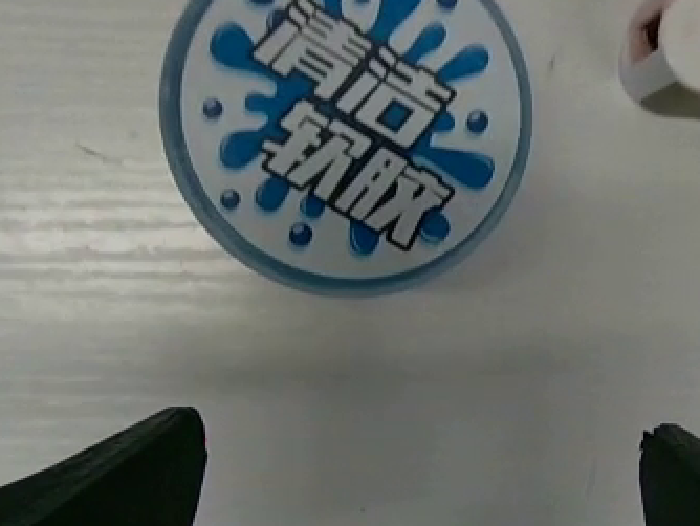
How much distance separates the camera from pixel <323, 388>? 0.214 meters
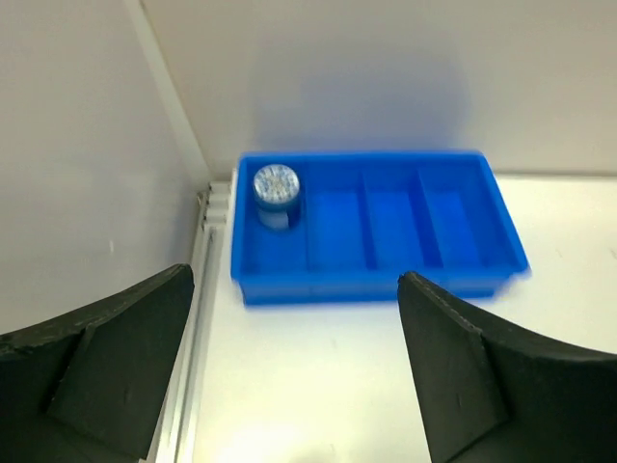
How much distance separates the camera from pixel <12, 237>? 0.223 meters
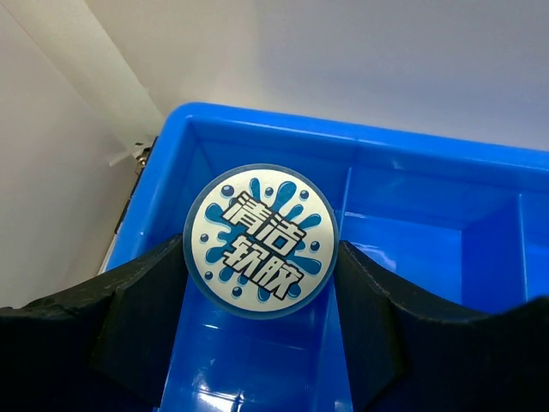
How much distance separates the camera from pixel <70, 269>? 0.235 meters
